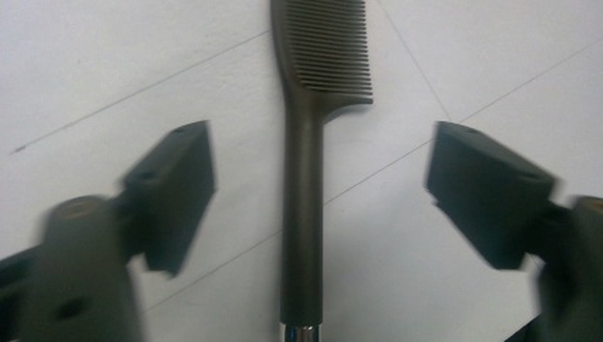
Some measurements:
**Question:** Estimate, in the real 3D scene, the distance from the comb near (x=305, y=177) to the point at (x=322, y=250).
**Answer:** Roughly 34 mm

**Question:** Depth to the comb near (x=305, y=177), please.
**Answer:** Roughly 143 mm

**Question:** what depth is the point at (x=4, y=127) at
**Answer:** Roughly 142 mm

**Question:** The point at (x=218, y=137) is how far from the camera?
**Answer:** Roughly 153 mm

**Question:** what depth is the point at (x=342, y=260) at
**Answer:** Roughly 153 mm

**Question:** Depth of the point at (x=283, y=39) from the viewer?
**Answer:** Roughly 155 mm

